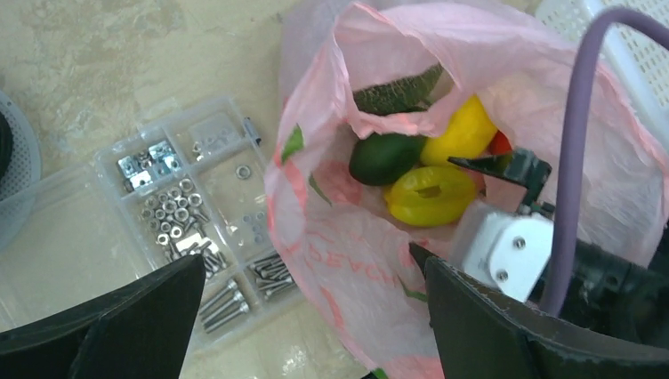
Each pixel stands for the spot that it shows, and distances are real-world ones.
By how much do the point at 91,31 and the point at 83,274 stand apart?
23.7cm

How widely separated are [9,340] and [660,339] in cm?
25.5

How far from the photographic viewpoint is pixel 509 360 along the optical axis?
77mm

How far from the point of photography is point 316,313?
1.275 ft

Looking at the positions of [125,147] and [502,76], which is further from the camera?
[125,147]

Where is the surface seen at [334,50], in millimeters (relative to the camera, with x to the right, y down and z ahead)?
(0, -77, 213)

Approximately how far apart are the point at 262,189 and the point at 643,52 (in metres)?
0.494

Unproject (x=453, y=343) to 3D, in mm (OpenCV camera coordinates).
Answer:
(35, 45, 110)

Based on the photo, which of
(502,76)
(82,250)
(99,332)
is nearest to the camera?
(99,332)

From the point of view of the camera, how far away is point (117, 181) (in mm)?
363

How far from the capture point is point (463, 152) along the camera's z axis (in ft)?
1.255

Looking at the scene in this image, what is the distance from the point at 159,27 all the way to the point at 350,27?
0.848ft

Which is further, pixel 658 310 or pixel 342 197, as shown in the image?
pixel 342 197

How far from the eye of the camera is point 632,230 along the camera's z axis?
0.996ft

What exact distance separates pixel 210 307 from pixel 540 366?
35.0 cm

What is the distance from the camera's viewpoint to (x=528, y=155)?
0.253 m

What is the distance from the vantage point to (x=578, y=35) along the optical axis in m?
0.390

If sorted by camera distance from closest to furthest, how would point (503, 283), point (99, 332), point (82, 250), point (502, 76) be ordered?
point (99, 332), point (503, 283), point (502, 76), point (82, 250)

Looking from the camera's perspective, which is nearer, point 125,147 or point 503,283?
point 503,283

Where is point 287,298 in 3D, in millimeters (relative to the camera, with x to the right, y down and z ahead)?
(-47, 110, 383)

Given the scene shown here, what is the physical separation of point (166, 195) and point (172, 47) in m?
0.150

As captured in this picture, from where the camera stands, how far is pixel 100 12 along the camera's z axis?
1.245ft

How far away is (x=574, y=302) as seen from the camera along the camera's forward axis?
24.2cm
